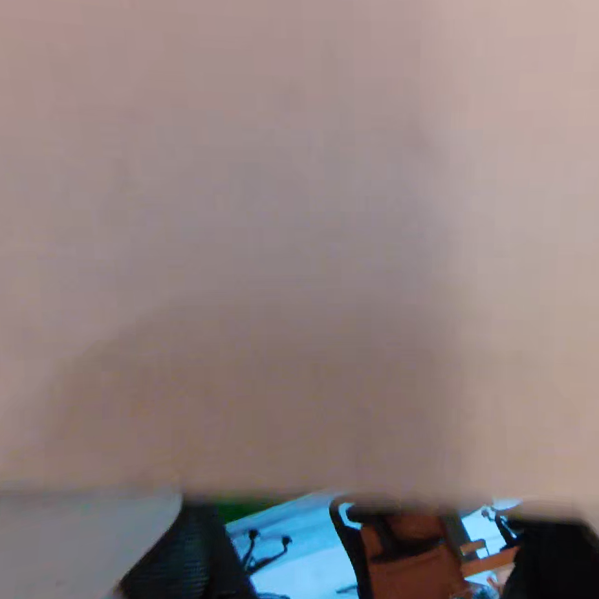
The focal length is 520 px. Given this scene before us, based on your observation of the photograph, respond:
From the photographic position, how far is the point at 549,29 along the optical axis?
0.030 meters

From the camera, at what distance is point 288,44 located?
3.4cm

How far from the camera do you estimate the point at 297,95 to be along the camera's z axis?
3.5 cm

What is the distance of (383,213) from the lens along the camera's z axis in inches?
1.36

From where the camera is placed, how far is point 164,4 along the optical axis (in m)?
0.035

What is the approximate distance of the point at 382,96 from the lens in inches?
1.29

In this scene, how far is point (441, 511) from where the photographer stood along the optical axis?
5.162 ft

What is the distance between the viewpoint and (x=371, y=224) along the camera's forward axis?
0.035 metres

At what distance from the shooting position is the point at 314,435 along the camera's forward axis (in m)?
0.039
